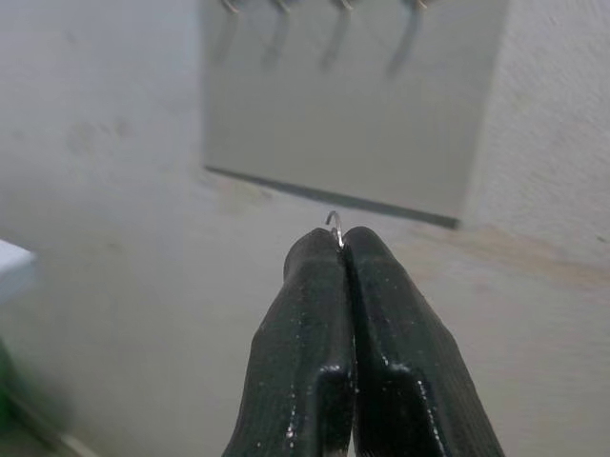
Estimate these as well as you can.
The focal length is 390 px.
Prompt: The point at (246,25) further away than the point at (378,427)?
Response: yes

Prompt: how far is it the point at (433,42) to the point at (4,284)
Reply in plain English.
Response: About 19.4 inches.

Prompt: Okay, how far behind the point at (338,238) does the point at (4,284) sit? Reply in plain English.
Response: Just about 12.9 inches.

